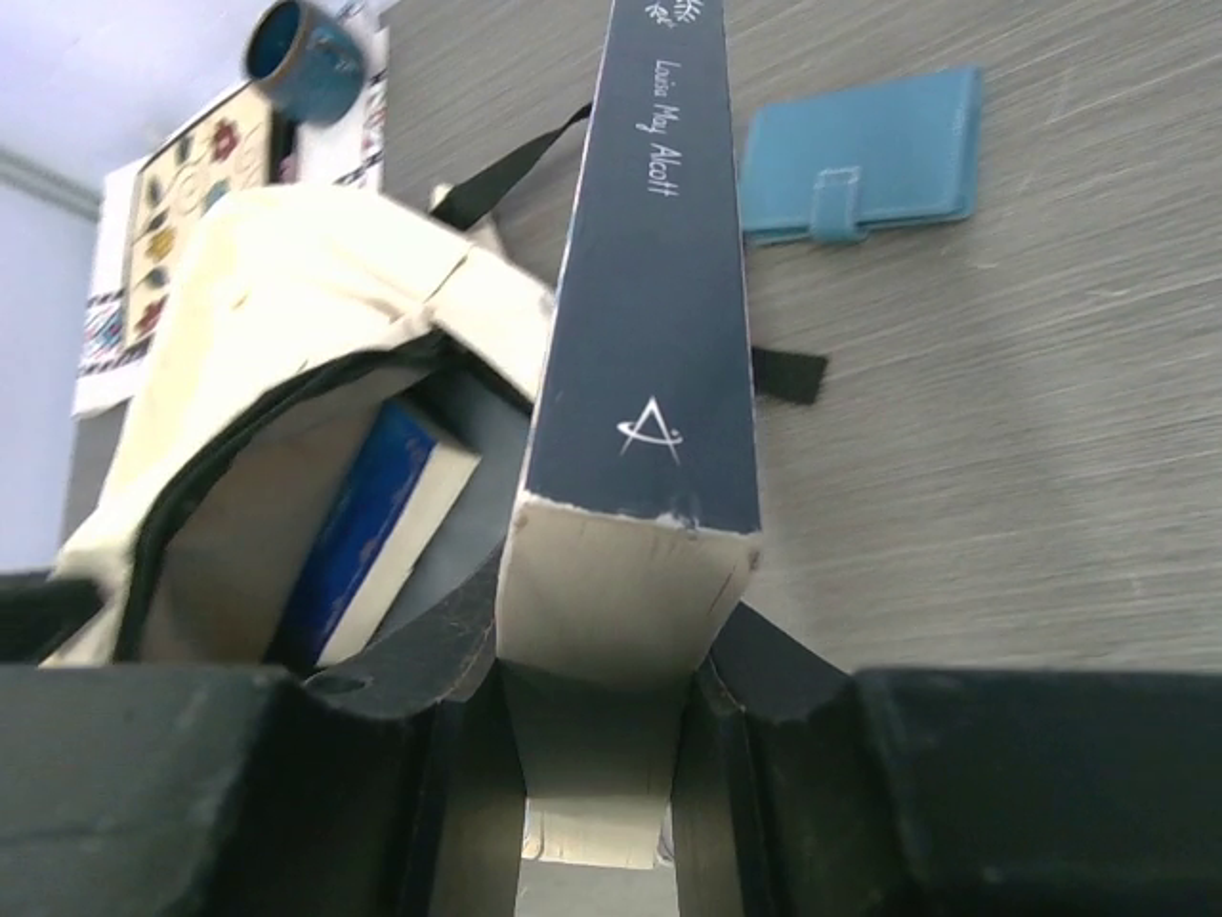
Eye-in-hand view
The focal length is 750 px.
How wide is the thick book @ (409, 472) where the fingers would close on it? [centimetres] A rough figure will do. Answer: about 6 cm
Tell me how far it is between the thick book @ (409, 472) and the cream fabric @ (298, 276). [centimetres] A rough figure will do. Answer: about 16 cm
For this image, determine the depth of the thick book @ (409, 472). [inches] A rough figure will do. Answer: about 16 in
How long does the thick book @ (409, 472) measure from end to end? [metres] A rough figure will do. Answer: about 0.16 m
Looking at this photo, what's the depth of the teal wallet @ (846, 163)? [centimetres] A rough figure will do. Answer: about 34 cm
